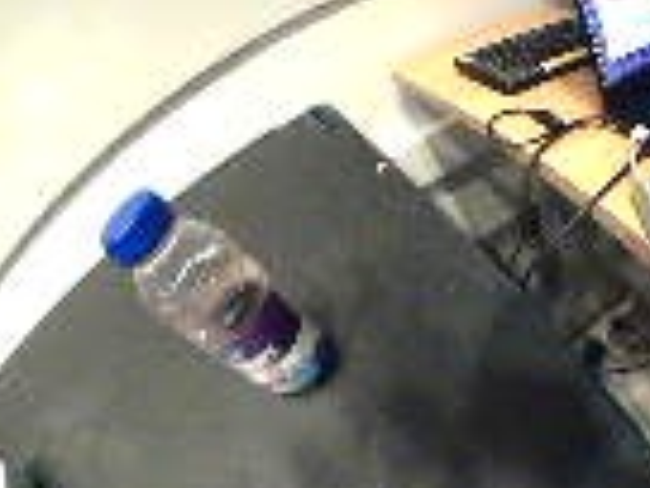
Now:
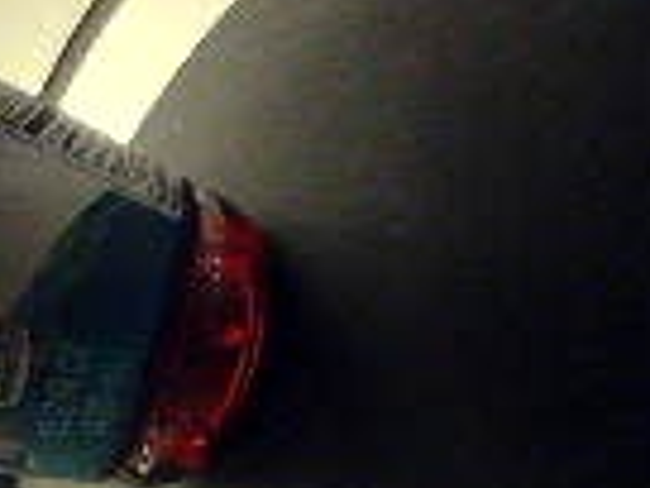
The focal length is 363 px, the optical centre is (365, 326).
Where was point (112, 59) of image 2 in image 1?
[157, 152]
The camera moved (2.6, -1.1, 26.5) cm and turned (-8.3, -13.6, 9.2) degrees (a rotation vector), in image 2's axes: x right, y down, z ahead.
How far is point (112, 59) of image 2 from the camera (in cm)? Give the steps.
Match in image 1: (157, 152)
Lens distortion: too large to triangulate
Depth by eye ~ 32.6 cm
